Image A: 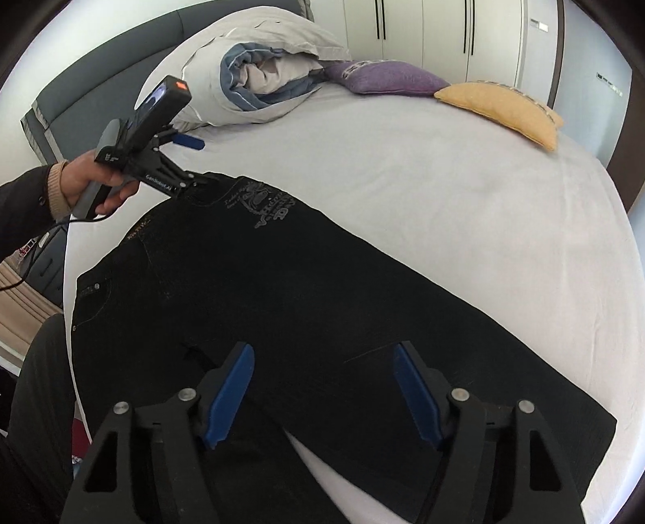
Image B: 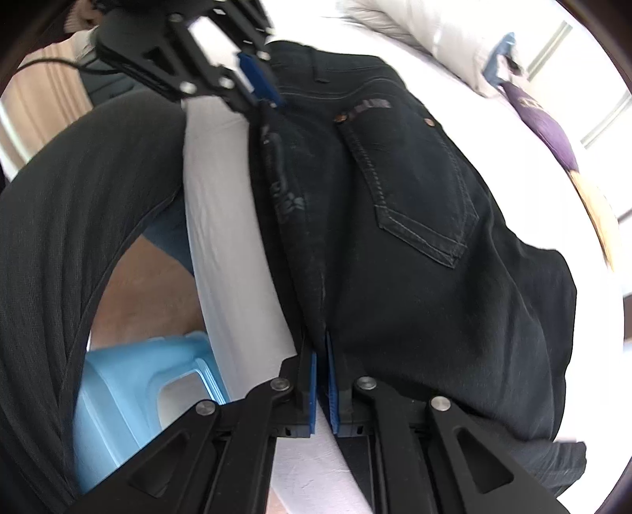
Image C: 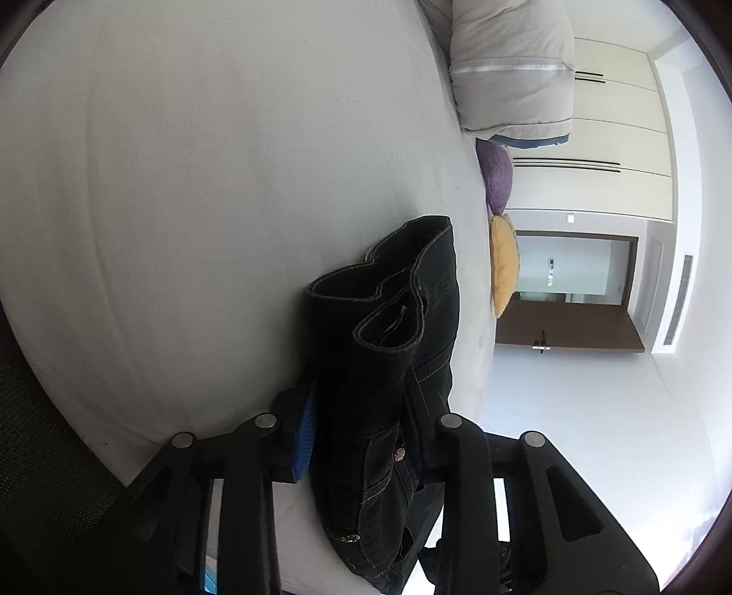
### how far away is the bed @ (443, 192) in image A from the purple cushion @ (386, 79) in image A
58.5cm

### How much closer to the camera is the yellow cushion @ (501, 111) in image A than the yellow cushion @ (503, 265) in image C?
53.4cm

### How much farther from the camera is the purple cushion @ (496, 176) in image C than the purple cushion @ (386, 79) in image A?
19.0cm

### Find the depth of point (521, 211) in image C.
246.8cm

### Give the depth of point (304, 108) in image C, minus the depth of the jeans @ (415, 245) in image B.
-5.9cm

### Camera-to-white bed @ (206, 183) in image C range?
6.9cm

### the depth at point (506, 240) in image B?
18.7cm

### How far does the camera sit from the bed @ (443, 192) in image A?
36.4cm

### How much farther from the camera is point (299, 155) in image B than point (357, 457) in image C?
7.9cm

